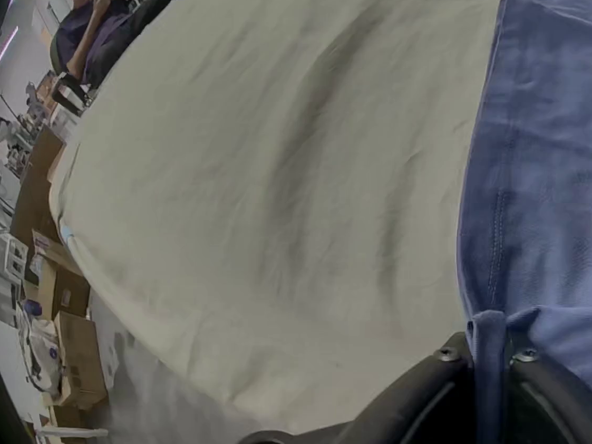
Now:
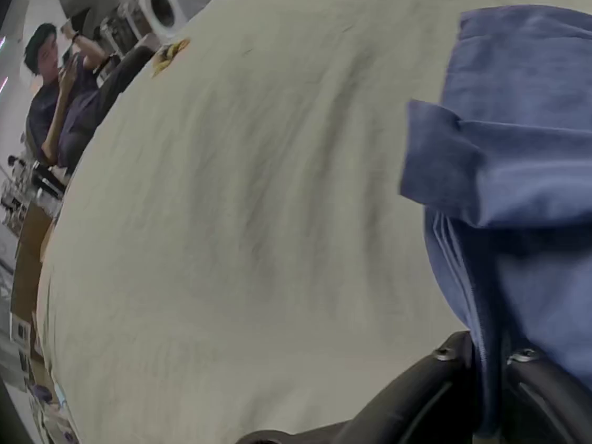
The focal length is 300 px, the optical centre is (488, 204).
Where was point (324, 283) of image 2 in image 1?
[440, 49]
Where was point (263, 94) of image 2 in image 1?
out of view
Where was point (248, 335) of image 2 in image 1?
[364, 79]
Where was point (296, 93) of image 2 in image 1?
out of view
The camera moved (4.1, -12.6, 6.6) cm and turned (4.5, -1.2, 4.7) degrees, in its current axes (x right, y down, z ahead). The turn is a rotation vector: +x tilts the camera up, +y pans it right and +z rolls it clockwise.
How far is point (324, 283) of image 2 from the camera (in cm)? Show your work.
In image 1: (440, 49)
Lens distortion: too large to triangulate
Estimated depth ≈ 12.7 cm
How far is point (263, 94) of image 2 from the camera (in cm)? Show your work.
In image 1: out of view, so can't triangulate
Estimated depth ≈ 20.0 cm
